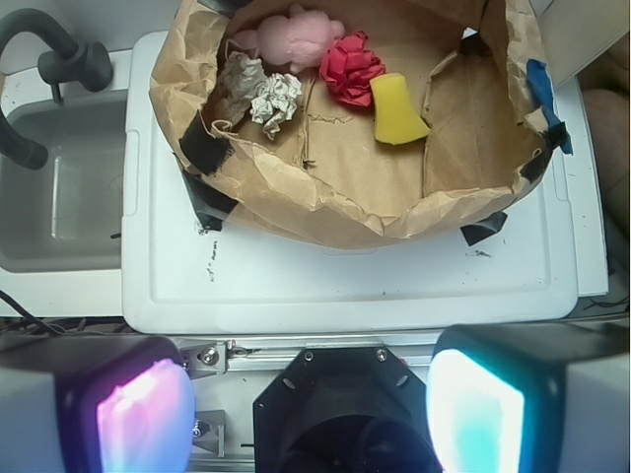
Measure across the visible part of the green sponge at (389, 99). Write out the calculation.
True size ≈ 5.6 cm
Endpoints: (381, 76), (406, 142)
Size in pixels = √((406 − 381)² + (142 − 76)²) = 71 px
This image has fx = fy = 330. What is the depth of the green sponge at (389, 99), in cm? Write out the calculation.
Depth = focal length × true size ÷ size in pixels = 330 × 5.6 ÷ 71 = 26.0 cm
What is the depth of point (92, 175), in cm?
39.3
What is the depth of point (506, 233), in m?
0.290
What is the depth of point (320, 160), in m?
0.291
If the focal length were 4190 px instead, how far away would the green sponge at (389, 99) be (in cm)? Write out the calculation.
Depth = focal length × true size ÷ size in pixels = 4190 × 5.6 ÷ 71 = 330.5 cm
